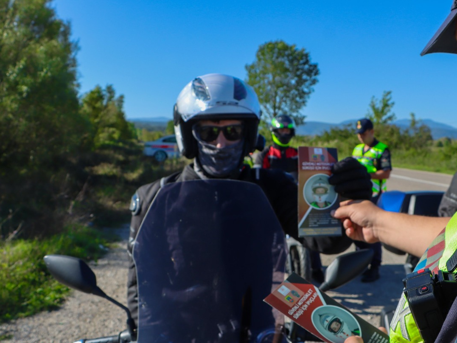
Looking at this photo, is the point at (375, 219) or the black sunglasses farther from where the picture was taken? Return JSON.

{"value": "black sunglasses"}

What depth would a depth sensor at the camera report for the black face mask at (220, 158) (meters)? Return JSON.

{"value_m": 1.63}

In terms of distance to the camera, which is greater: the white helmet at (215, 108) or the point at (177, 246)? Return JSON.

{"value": "white helmet at (215, 108)"}

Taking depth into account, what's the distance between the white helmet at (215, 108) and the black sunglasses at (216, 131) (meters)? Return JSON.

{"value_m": 0.09}

